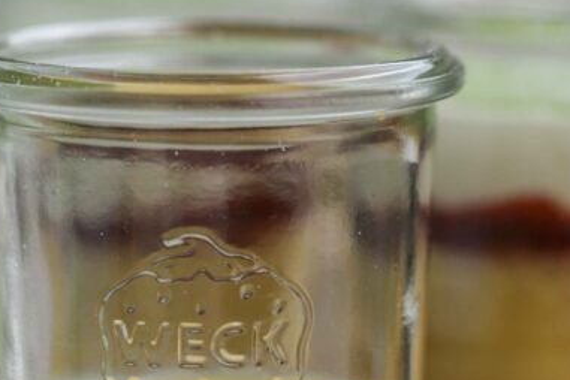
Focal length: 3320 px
What's the length of the vector from the embossed strawberry logo at pixel (204, 337) to the glass jar at pixel (205, 305), in m?
0.004 m

